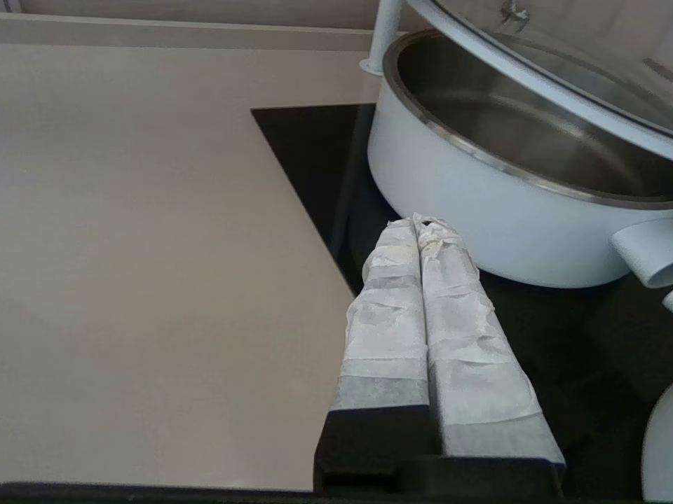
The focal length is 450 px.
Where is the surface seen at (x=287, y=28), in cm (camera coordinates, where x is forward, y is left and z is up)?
(65.9, 7.0, 32.1)

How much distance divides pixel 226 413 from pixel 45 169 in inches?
11.13

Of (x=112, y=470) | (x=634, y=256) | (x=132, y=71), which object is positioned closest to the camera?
(x=112, y=470)

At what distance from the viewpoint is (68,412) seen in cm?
27.1

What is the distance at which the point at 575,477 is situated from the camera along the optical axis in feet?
0.890

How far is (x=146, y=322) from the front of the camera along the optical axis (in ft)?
1.048

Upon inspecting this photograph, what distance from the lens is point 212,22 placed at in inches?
25.86

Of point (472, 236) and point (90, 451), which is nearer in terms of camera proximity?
point (90, 451)

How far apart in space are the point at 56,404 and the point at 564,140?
53.9cm

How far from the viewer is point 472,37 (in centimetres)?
31.6

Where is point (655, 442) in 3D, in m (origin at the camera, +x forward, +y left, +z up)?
(0.269, -0.204, -0.122)

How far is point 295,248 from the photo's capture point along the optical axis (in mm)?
386

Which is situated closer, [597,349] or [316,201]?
[597,349]

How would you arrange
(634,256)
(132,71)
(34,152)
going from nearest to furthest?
(634,256) → (34,152) → (132,71)

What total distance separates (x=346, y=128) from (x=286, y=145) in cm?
8.5

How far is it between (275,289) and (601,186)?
1.200 feet

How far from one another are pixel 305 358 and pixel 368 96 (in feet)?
1.342

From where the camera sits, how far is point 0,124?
0.451m

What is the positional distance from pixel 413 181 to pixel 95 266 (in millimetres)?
255

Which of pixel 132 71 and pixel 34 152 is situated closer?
pixel 34 152

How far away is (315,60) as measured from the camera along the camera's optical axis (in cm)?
66.0

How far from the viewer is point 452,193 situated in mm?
359

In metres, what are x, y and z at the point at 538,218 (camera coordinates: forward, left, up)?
(0.334, -0.155, 0.026)
